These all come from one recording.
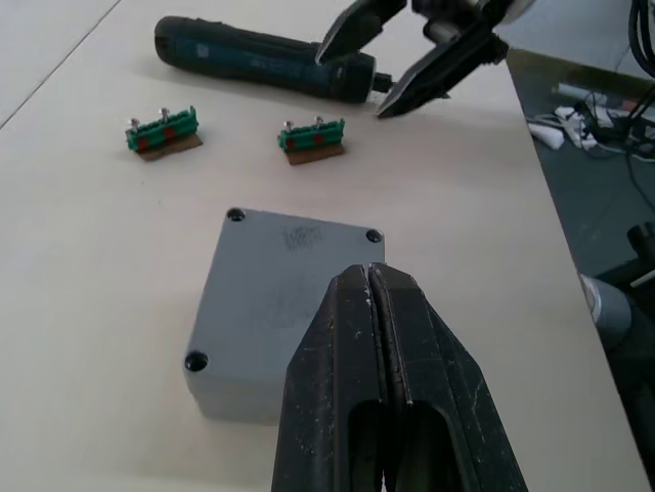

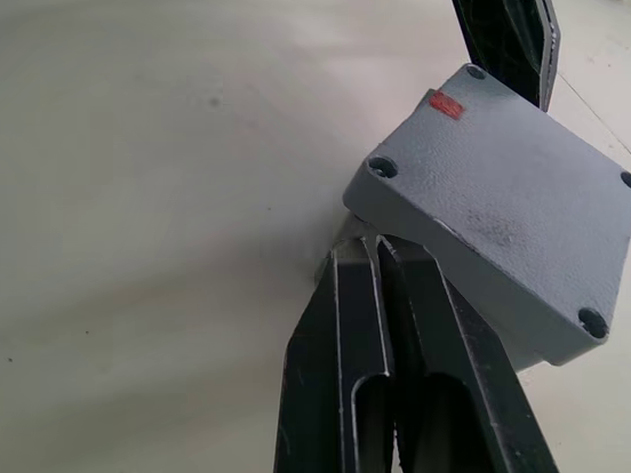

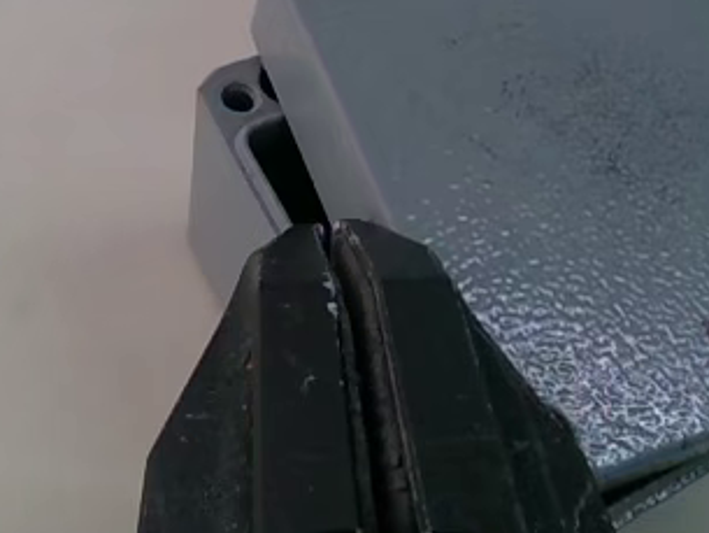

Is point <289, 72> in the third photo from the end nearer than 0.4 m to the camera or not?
yes

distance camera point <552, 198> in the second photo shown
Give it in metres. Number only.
0.120

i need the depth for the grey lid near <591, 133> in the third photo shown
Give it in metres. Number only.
0.110

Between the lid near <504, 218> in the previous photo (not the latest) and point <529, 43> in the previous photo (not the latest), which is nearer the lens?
lid near <504, 218> in the previous photo (not the latest)

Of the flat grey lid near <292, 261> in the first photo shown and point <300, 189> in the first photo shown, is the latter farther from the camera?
yes

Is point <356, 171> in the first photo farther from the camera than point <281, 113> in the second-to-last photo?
yes

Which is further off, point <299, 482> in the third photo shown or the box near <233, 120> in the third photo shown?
box near <233, 120> in the third photo shown

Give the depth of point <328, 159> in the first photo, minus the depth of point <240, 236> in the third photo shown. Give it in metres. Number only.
0.162

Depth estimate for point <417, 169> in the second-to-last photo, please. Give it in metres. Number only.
0.113

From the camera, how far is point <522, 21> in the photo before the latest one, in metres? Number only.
0.143

